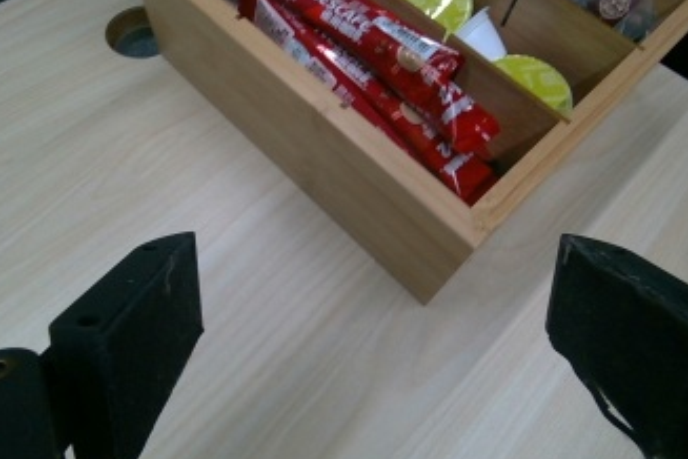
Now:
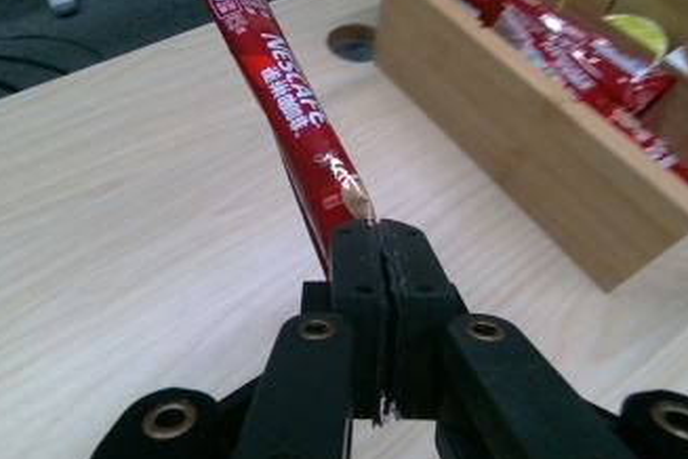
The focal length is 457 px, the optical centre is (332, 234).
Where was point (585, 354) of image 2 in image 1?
[400, 382]
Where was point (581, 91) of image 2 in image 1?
[359, 87]
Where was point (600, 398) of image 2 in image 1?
[414, 431]
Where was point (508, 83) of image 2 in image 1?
[274, 87]
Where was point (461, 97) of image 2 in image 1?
[244, 100]
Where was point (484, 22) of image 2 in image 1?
[241, 11]
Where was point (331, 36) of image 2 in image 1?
[111, 26]
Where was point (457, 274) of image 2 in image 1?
[258, 314]
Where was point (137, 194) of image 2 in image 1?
out of view
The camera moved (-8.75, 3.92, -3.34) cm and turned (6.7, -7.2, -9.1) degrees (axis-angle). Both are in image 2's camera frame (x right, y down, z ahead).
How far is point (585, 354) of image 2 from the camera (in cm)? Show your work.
Match in image 1: (400, 382)
Lens distortion: small
With the camera's turn undone = (400, 382) rotated by (-6.7, 7.2, 9.1) degrees = (434, 463)
Disparity in x = 434 − 585 = -151 px
Pixels from centre = 434 − 332 = 102 px
Depth = (focal length × move right − pixels from centre × move ahead) / disparity = (457 × (-8.75) − 102 × (-3.34)) / (-151) = (-3998.75 − (-340.68)) / (-151) = -3658.07 / (-151) = 24.2 cm
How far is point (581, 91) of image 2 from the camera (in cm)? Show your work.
Match in image 1: (359, 87)
Lens distortion: small
With the camera's turn undone = (359, 87) rotated by (-6.7, 7.2, 9.1) degrees = (434, 152)
Disparity in x = 434 − 581 = -147 px
Pixels from centre = 434 − 332 = 102 px
Depth = (focal length × move right − pixels from centre × move ahead) / disparity = (457 × (-8.75) − 102 × (-3.34)) / (-147) = (-3998.75 − (-340.68)) / (-147) = -3658.07 / (-147) = 24.9 cm
